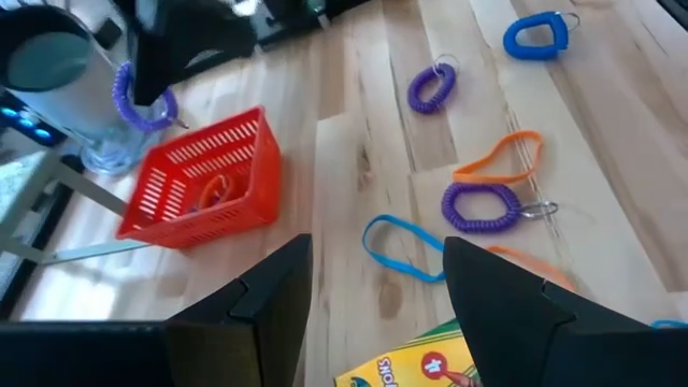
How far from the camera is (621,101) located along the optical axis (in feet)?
0.83

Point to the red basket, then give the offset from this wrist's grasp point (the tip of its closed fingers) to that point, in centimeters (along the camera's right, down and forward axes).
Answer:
[205, 177], offset (-17.3, -4.1, 29.3)

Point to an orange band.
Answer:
(500,161)

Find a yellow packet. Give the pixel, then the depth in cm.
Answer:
(414, 367), 20.5 cm

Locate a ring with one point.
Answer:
[484,204]

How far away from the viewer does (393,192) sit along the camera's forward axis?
292 millimetres

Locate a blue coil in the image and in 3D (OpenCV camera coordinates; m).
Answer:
(536, 36), at (0.177, -0.149, 0.319)

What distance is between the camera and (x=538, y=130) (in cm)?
26.9

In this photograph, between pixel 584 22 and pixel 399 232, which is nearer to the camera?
pixel 399 232

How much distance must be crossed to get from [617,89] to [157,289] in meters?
0.44

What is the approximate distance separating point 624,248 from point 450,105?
0.573ft

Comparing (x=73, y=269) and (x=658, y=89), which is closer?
(x=658, y=89)

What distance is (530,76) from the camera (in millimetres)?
299

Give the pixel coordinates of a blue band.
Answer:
(392, 242)

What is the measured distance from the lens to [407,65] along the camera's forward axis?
1.219 feet

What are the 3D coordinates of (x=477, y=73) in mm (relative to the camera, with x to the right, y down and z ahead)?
(123, -115, 325)

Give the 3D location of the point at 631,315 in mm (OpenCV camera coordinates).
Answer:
(155, 65, 187)

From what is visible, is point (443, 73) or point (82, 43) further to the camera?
point (82, 43)

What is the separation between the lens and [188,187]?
40.4 centimetres

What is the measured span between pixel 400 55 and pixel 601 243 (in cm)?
27.2

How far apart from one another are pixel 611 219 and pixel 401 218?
0.14 meters

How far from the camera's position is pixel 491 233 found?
0.24 metres

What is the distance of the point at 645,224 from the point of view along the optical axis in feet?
0.68
